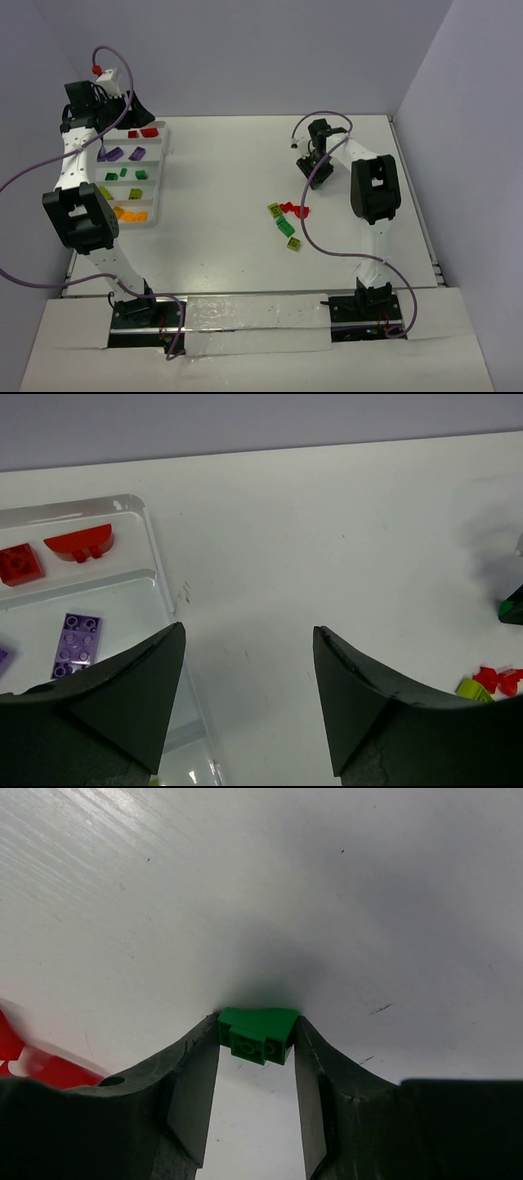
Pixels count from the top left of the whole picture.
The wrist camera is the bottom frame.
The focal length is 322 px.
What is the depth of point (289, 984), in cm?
13.7
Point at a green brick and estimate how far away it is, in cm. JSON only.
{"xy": [256, 1030], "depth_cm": 13.3}
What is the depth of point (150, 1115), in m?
0.061
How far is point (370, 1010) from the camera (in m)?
0.145
